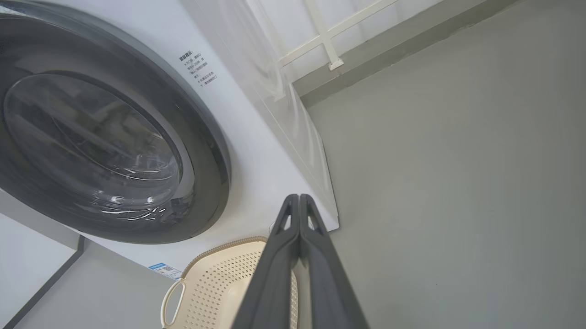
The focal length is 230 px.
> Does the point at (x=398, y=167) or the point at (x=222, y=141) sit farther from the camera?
The point at (x=398, y=167)
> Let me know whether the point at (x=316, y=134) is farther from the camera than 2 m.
No
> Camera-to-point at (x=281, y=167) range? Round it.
0.44 m
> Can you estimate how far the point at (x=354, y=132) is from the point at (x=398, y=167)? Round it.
0.28 m
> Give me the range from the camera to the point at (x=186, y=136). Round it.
0.36 m
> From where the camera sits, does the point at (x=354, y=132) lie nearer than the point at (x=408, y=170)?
No
